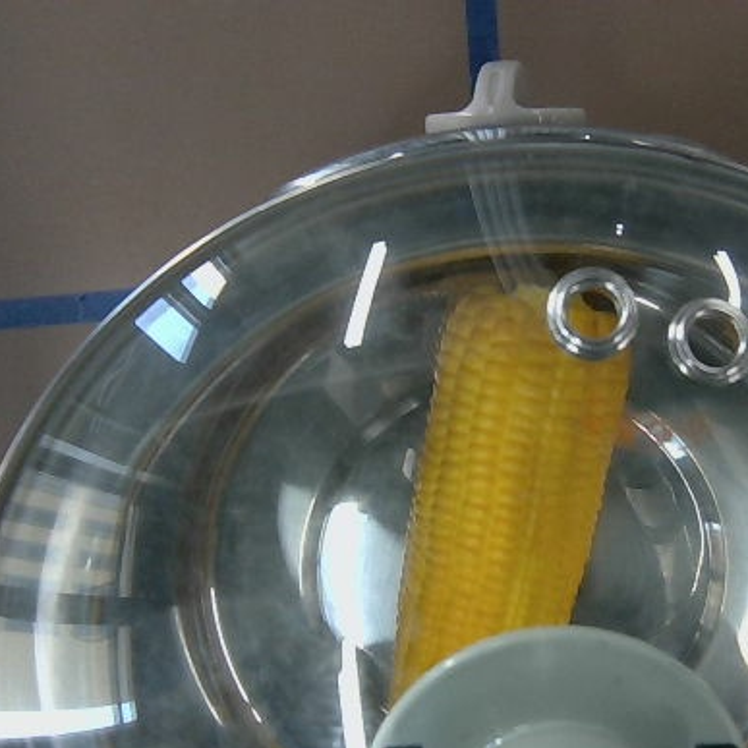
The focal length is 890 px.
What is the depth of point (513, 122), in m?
0.193
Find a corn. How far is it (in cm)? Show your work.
Pixel: (522, 424)
Opposite edges: (418, 484), (597, 515)
Apparent span = √((597 - 418)² + (515 - 484)²) = 182 px
Actual span ≈ 4.8 cm
Distance from the camera = focal length × actual span / apparent span = 890 × 4.8 / 182 = 23.5 cm
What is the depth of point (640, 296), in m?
0.203
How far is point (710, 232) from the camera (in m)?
0.184
